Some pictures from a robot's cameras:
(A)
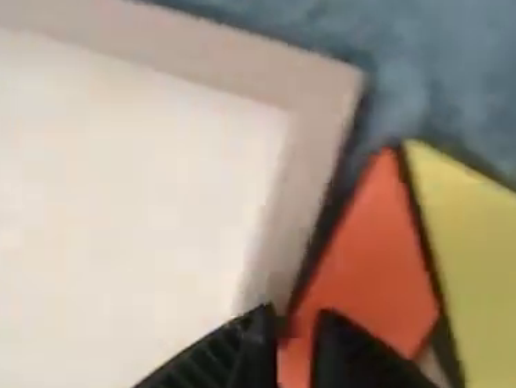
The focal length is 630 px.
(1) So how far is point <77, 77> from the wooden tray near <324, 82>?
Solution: 4.6 cm
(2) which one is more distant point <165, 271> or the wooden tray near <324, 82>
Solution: Point <165, 271>
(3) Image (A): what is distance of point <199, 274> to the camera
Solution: 12.9 cm
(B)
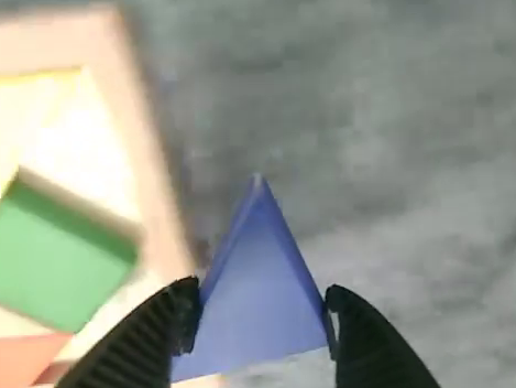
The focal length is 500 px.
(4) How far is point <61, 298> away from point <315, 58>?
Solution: 9.2 cm
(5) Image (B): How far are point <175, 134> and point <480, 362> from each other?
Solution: 13.3 cm
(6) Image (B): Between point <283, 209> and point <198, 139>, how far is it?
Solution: 3.0 cm
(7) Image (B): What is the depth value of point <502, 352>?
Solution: 16.9 cm
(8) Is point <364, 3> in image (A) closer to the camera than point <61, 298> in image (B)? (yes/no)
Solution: Yes
